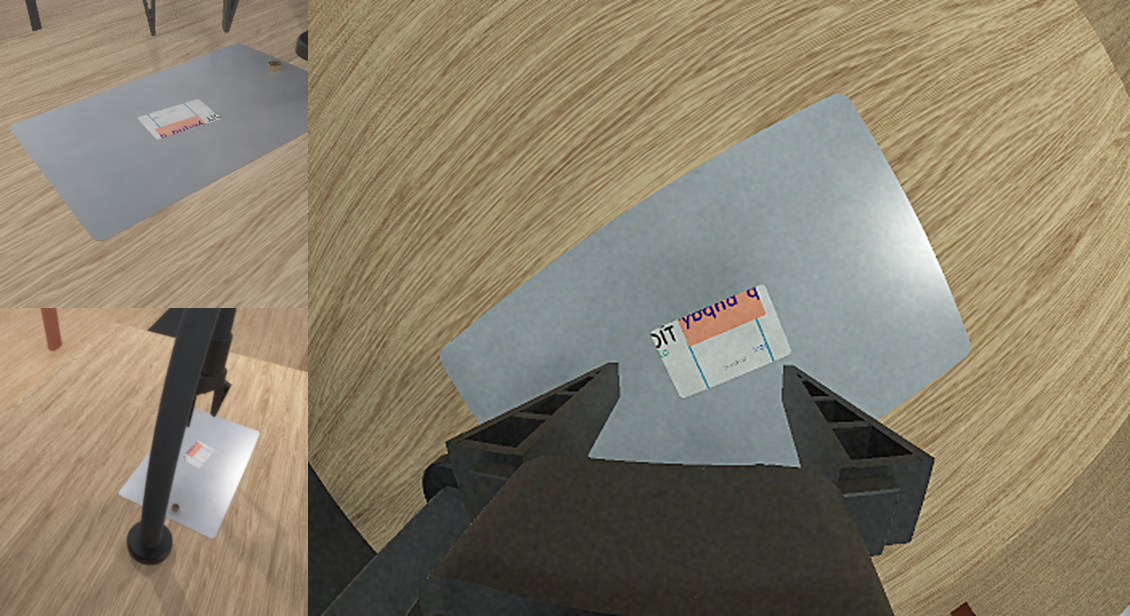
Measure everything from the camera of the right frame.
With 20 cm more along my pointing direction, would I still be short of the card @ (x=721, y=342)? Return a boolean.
False
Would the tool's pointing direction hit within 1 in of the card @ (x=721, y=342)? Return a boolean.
True
